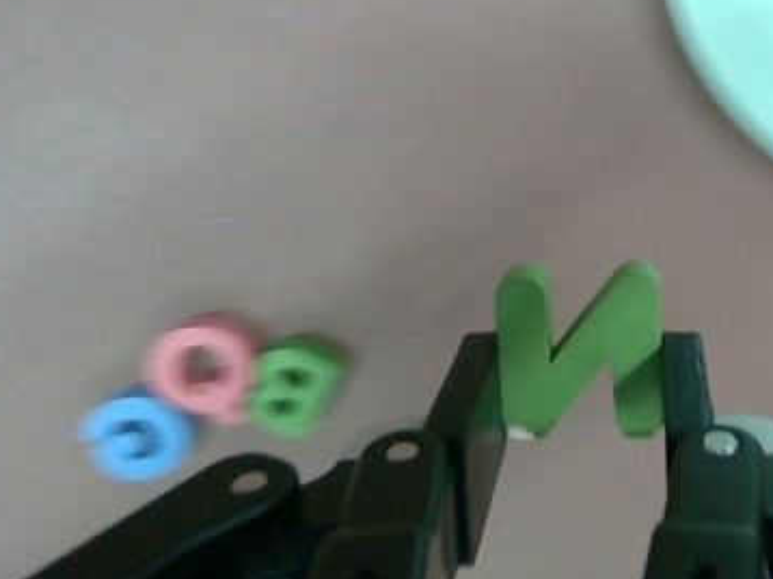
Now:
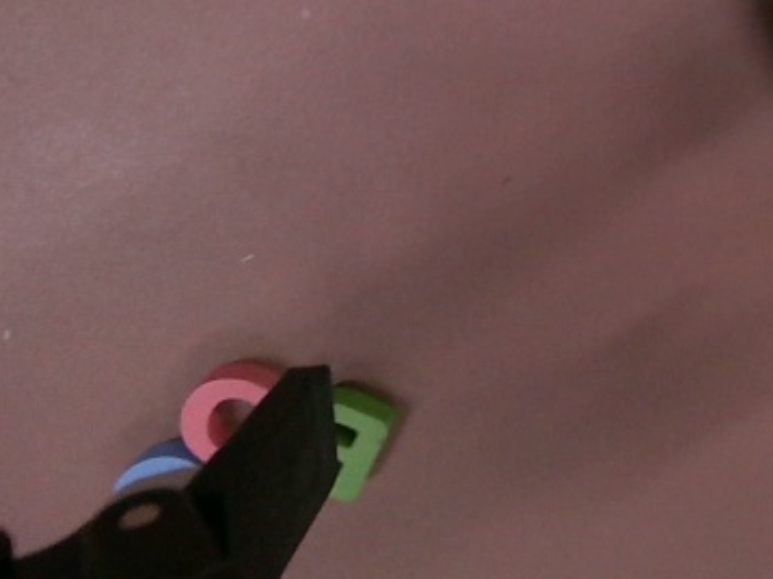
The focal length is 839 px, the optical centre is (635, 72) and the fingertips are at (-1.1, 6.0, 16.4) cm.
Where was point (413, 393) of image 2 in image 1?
[364, 342]
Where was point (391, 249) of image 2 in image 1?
[350, 218]
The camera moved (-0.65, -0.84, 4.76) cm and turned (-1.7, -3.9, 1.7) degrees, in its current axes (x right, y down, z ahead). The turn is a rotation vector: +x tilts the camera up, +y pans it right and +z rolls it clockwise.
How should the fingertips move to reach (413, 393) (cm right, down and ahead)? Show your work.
Match in image 1: (364, 342)
Lens distortion: small
With the camera's turn undone = (364, 342) rotated by (1.7, 3.9, -1.7) degrees = (435, 317)
Parallax in y = 317 - 393 = -76 px
Pixels from centre = 317 - 72 = 245 px
Depth = (focal length * move down - pixels from centre * move ahead) / parallax = (839 * (-0.84) - 245 * 4.76) / (-76) = (-704.76 - 1166.2) / (-76) = -1870.96 / (-76) = 24.6 cm
Right of the camera = (x - centre x) * depth / focal length = (413 - 635) * 24.6 / 839 = -6.5 cm
Down from the camera = (y - centre y) * depth / focal length = (393 - 72) * 24.6 / 839 = 9.4 cm
From the fingertips = (right, down, depth) - fingertips = (-6.5, 9.4, 24.6) - (-1.1, 6.0, 16.4) = (-5.4, 3.4, 8.2) cm
Would closing now pinch that exact spot? no
